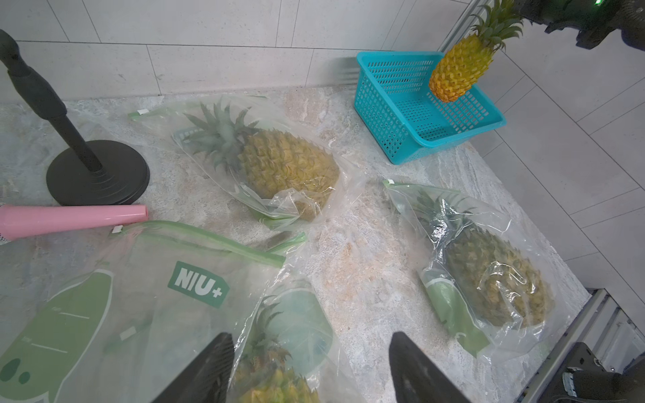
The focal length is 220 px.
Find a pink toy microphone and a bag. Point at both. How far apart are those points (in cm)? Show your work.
Pink toy microphone: at (57, 217), depth ≈ 26.2 cm
Bag: at (487, 277), depth ≈ 32.9 cm
Difference in the image plane ≈ 56.1 cm
Depth difference = 32.9 - 26.2 = 6.7 cm
Distance = √(difference in the image plane² + depth difference²) = √(56.1² + 6.7²) = 56.5 cm
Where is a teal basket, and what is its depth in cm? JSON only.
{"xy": [399, 130], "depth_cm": 45.4}
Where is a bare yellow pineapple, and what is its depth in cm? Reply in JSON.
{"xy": [462, 66], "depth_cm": 48.5}
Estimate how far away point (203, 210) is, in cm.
34.4
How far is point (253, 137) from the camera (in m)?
0.33
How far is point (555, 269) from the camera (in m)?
0.53
